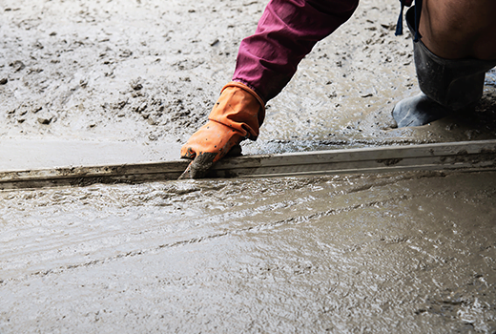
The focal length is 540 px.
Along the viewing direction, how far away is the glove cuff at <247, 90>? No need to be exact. Around 49 in.
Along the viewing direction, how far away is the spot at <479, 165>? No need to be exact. Around 47 in.
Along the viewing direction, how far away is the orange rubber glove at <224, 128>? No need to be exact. Around 49 in.
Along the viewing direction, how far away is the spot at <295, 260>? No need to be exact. Around 39 in.
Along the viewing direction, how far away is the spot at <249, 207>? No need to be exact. Around 45 in.
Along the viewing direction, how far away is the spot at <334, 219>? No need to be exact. Around 42 in.
